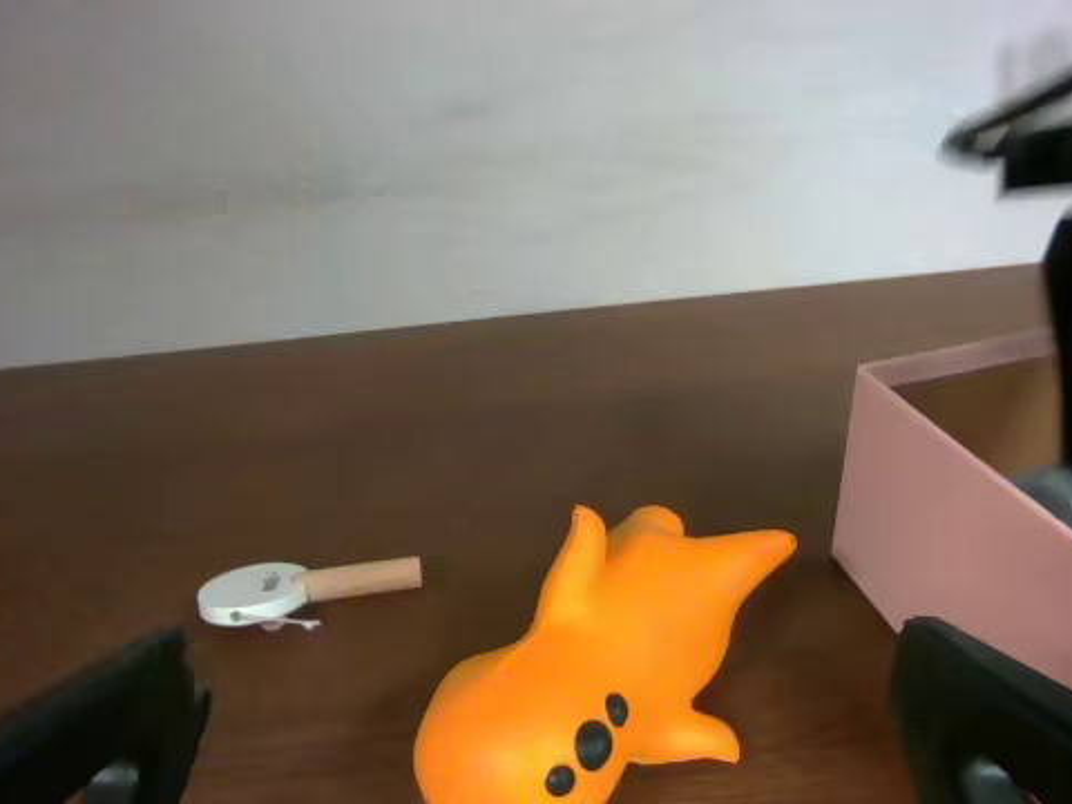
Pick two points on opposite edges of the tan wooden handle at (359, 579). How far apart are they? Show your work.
Actual span ≈ 5.3 cm
Opposite edges: (305, 587), (420, 572)
Span in the image = √((420 - 305)² + (587 - 572)²) = 116 px
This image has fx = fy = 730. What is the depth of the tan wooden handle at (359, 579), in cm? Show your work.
Depth = focal length × actual span / span in the image = 730 × 5.3 / 116 = 33.4 cm
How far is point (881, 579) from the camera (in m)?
0.302
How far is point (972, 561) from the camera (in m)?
0.239
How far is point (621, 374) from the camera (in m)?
0.515
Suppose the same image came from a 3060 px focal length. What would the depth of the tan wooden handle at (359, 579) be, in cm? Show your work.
Depth = focal length × actual span / span in the image = 3060 × 5.3 / 116 = 139.8 cm
